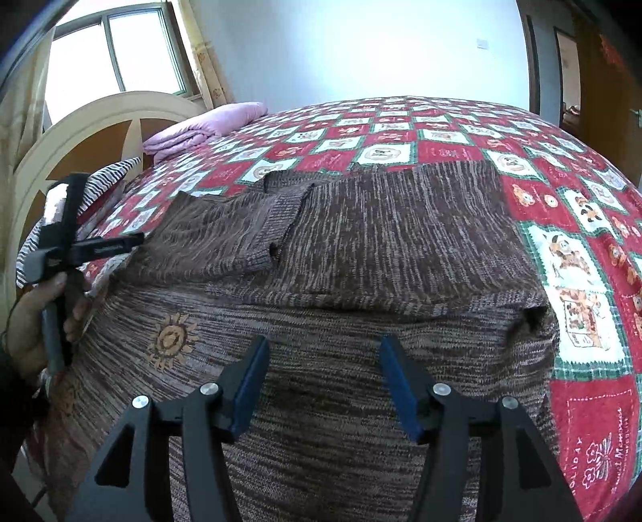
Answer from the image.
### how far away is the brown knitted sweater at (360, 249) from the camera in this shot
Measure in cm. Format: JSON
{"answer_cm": 16.6}

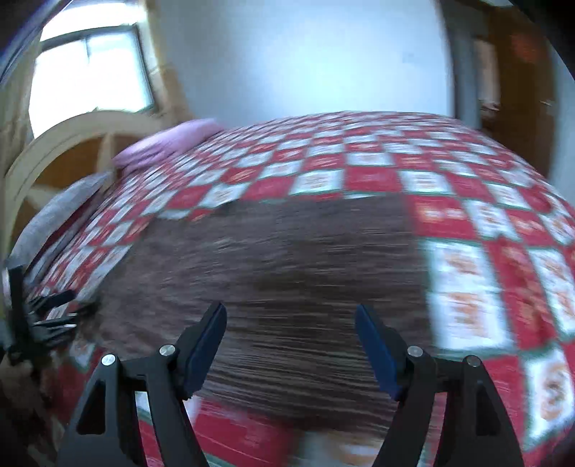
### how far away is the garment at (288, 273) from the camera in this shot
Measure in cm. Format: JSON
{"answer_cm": 21.2}

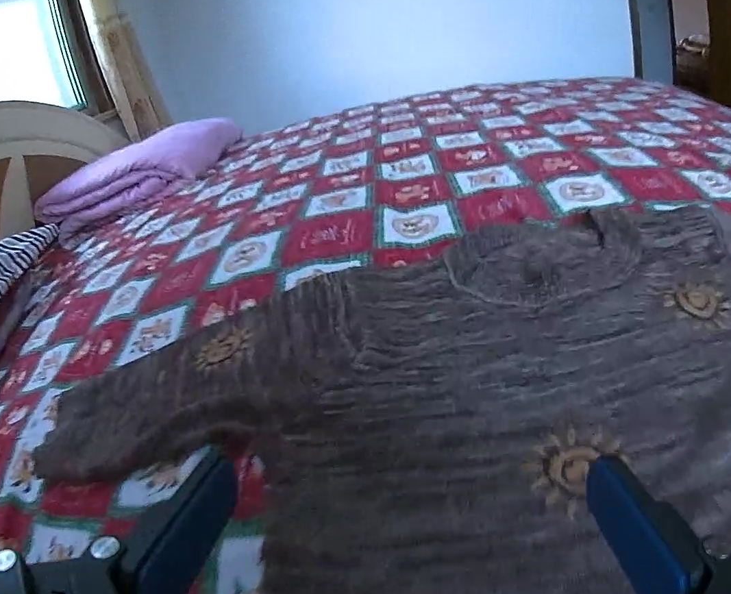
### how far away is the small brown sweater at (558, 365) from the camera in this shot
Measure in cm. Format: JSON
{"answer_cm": 22.8}

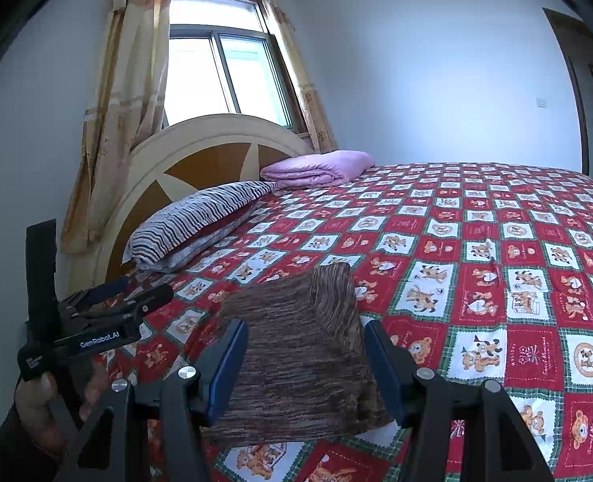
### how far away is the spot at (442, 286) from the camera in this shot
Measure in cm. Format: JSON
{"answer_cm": 32.1}

